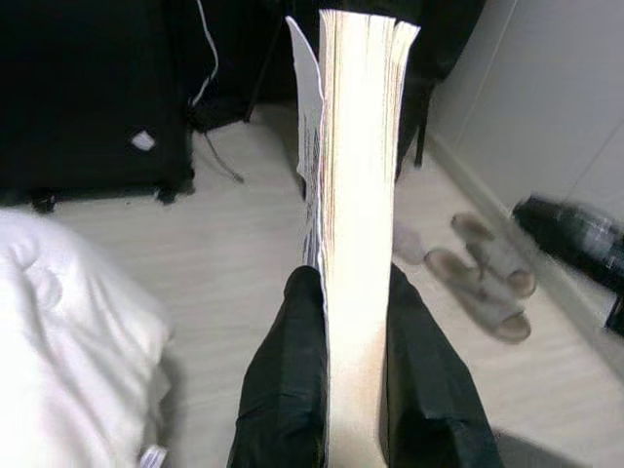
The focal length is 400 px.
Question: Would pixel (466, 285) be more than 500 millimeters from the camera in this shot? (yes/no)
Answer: yes

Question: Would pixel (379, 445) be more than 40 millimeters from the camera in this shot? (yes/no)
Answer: yes

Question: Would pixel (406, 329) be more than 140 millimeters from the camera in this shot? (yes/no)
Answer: no

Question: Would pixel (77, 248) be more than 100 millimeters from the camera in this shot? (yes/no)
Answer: yes

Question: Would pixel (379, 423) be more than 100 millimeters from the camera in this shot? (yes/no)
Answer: no

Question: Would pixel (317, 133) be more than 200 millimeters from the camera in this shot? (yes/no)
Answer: no

